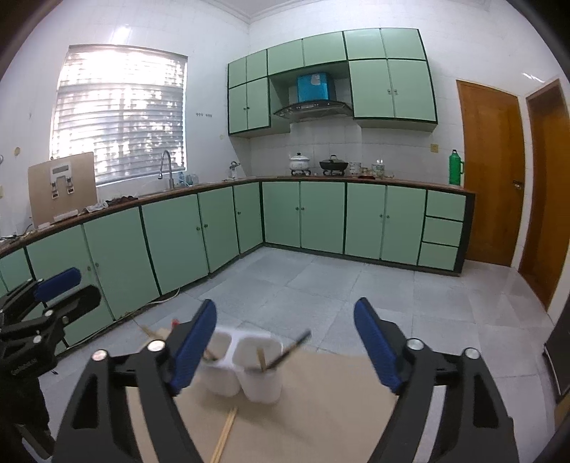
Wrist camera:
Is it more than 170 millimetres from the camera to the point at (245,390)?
Yep.

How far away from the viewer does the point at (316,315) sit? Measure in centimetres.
129.0 centimetres.

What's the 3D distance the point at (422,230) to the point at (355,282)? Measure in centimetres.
74.2 centimetres.

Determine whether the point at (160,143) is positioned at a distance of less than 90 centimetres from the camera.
Nope.

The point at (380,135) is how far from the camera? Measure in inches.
78.0 inches.

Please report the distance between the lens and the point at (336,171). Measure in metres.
2.100 metres.

